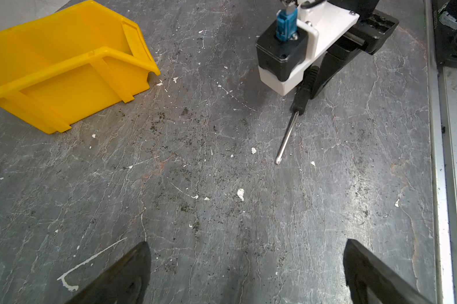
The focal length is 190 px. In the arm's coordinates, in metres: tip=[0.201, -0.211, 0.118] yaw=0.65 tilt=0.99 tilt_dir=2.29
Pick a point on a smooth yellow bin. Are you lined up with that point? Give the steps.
Smooth yellow bin: pixel (69, 91)
Spot straight below the gripper: (257, 261)
Error right in the picture ≈ -0.224 m
Error up in the picture ≈ 0.174 m
Picture right, in the arm's axes = (cos(yaw), sin(yaw)) = (cos(0.65), sin(0.65)) = (0.796, 0.605)
Picture up, in the arm's axes = (-sin(yaw), cos(yaw)) = (-0.605, 0.796)
Move = error right · picture right + error up · picture up = -0.224 · (0.796, 0.605) + 0.174 · (-0.605, 0.796) = (-0.284, 0.003) m
Target = tip + move = (0.201, -0.211) + (-0.284, 0.003) = (-0.083, -0.208) m
Distance to move = √((-0.284)² + 0.003²) = 0.284 m
Lined up (within 0.02 m)? 0.284 ≥ 0.02, so no
